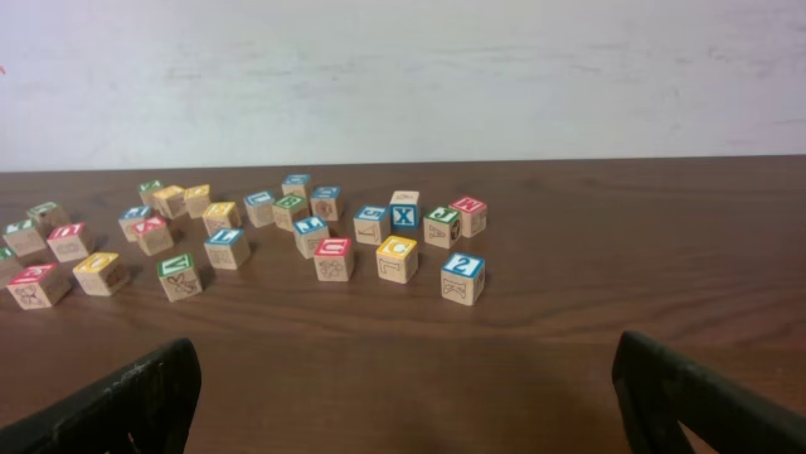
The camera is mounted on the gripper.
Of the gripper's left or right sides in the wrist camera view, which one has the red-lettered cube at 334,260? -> Left
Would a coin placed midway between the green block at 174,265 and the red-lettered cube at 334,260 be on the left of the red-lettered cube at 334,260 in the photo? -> Yes
